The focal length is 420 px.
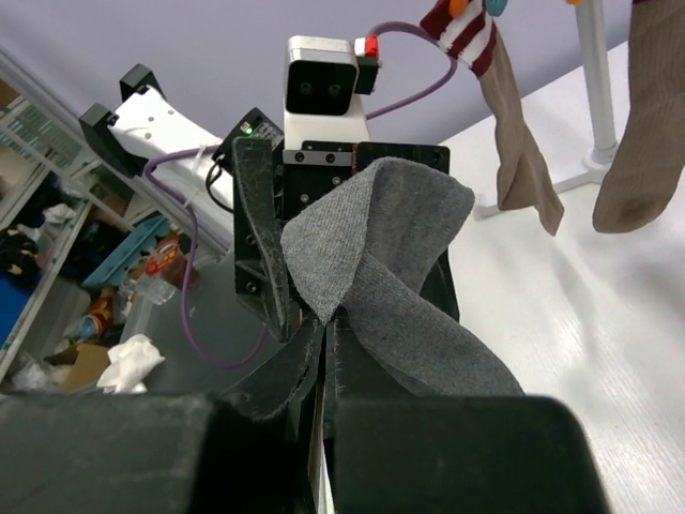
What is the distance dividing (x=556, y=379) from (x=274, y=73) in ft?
2.047

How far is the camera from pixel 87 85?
27.88 inches

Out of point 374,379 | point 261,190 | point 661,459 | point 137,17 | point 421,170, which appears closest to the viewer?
point 374,379

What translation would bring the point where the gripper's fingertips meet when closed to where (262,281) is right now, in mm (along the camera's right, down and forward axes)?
(-42, -7, 96)

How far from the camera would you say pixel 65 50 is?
0.667 m

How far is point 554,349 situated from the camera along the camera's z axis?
462 mm

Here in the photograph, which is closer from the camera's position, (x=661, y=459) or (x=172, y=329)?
(x=661, y=459)

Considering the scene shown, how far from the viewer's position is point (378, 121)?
796mm

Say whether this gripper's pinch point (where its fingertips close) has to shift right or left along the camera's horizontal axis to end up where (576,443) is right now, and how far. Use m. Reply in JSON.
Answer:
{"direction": "right", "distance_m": 0.023}

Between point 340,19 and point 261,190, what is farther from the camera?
point 340,19

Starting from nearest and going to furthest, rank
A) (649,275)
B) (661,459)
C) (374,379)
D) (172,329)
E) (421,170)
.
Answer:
(374,379), (421,170), (661,459), (649,275), (172,329)

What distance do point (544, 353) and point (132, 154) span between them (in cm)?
51.5

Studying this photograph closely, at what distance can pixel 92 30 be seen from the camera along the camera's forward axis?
0.649 m

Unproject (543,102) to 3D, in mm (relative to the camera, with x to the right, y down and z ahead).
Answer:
(332, -264, 702)

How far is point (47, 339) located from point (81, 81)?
11.945 feet

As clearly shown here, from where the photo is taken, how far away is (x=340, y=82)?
0.253 meters

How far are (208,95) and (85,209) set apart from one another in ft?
12.590

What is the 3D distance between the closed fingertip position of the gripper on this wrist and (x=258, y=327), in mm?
622

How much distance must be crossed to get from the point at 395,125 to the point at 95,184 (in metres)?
4.108

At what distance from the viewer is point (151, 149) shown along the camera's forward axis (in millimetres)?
439

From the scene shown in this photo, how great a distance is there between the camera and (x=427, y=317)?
14.3 cm

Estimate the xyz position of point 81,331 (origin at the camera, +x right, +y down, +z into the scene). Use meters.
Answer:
(-2.309, 0.626, 3.681)

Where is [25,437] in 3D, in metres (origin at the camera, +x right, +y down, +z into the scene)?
(-0.025, 0.014, 0.032)

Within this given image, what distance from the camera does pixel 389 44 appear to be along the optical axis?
27.45 inches

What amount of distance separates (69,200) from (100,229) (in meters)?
0.363

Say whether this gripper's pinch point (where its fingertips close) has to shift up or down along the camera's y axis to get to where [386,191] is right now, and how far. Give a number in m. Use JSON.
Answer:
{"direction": "up", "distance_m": 0.046}
